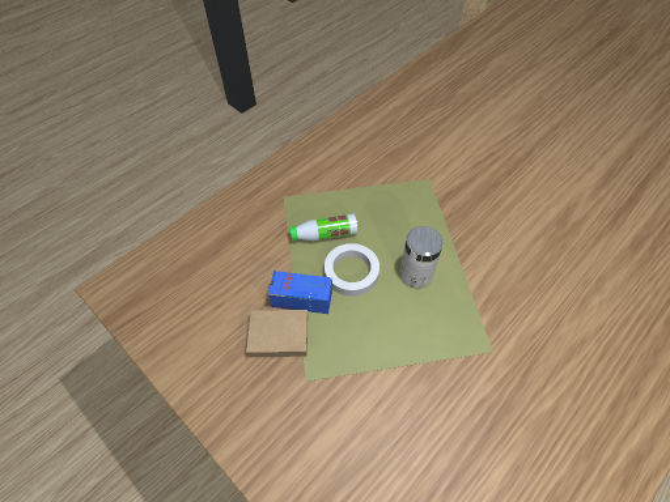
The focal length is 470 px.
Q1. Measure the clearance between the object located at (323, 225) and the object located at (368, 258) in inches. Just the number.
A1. 1.1

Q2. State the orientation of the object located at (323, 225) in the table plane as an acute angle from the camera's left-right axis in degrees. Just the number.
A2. 11

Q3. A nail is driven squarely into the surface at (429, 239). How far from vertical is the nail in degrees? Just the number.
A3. 0

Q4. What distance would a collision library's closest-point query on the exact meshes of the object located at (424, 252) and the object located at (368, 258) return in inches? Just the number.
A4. 1.6

